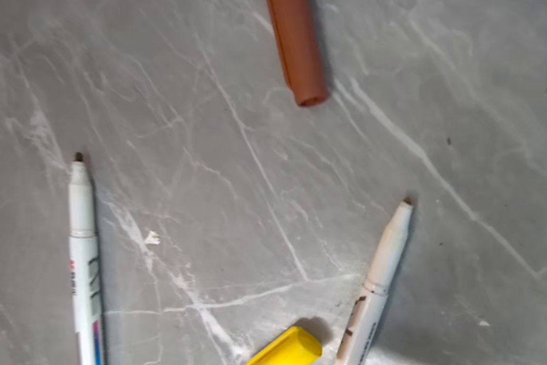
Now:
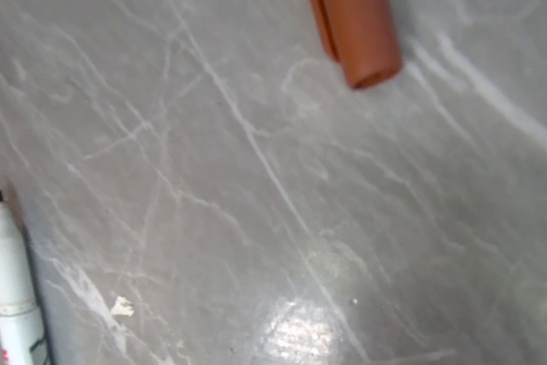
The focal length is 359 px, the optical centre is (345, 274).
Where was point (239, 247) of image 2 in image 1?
[231, 200]
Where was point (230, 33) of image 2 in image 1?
[234, 68]
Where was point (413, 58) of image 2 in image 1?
[337, 91]
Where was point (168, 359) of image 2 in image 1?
[180, 276]
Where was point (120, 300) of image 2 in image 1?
[152, 233]
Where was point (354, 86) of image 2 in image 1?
[300, 104]
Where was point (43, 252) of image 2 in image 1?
[104, 198]
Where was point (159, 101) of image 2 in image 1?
[189, 105]
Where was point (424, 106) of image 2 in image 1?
[342, 119]
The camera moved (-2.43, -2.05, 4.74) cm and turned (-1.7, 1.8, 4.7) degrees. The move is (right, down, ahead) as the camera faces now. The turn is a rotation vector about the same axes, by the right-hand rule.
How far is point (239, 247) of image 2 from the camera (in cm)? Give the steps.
Match in image 1: (231, 200)
Lens distortion: small, but non-square pixels can throw off triangulation
Depth ≈ 8.9 cm
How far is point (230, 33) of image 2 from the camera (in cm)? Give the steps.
Match in image 1: (234, 68)
Lens distortion: small, but non-square pixels can throw off triangulation
Depth ≈ 7.6 cm
